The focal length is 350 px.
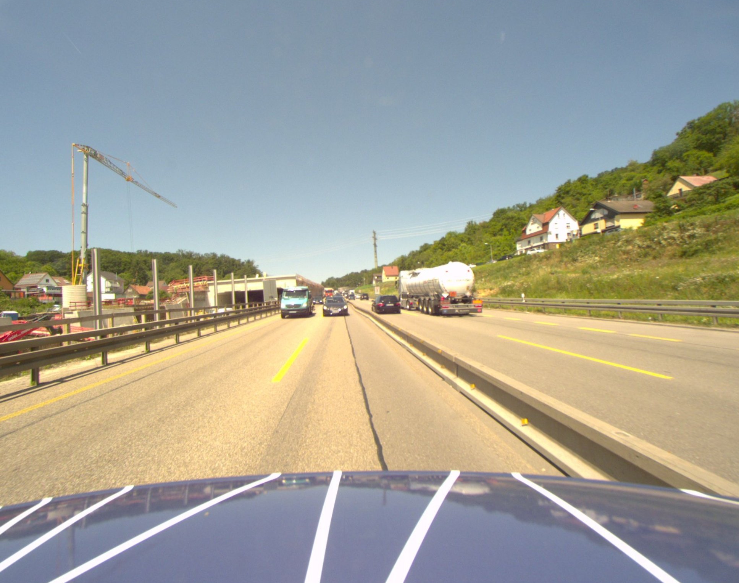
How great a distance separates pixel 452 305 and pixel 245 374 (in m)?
14.5

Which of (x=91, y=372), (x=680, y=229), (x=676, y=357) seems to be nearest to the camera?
(x=91, y=372)

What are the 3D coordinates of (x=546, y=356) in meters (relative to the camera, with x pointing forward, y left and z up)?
(8.84, -4.21, -1.58)

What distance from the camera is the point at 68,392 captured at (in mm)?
6129

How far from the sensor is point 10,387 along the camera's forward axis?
6.50 m

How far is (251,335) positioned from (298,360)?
6727mm

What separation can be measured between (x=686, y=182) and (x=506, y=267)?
48.2 m

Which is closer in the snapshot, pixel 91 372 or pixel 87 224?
pixel 91 372

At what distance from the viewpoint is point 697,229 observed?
37.5 meters

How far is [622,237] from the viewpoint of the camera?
45120 millimetres

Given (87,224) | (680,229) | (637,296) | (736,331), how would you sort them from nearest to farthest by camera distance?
(736,331) → (637,296) → (680,229) → (87,224)

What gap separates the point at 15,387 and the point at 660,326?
20148mm

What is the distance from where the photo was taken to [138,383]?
669cm

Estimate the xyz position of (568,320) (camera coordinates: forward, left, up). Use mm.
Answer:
(18258, -9752, -1486)

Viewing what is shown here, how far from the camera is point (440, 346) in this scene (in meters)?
10.5

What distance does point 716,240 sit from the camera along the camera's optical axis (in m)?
34.7

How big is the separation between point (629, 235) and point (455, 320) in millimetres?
37434

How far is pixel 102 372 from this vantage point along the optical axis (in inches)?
309

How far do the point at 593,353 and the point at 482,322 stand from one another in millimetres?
9478

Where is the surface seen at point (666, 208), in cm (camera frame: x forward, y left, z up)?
(6785, -5244, 1468)

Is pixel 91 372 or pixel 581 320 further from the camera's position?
pixel 581 320

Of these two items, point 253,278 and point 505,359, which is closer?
point 505,359

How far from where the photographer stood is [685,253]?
3616cm
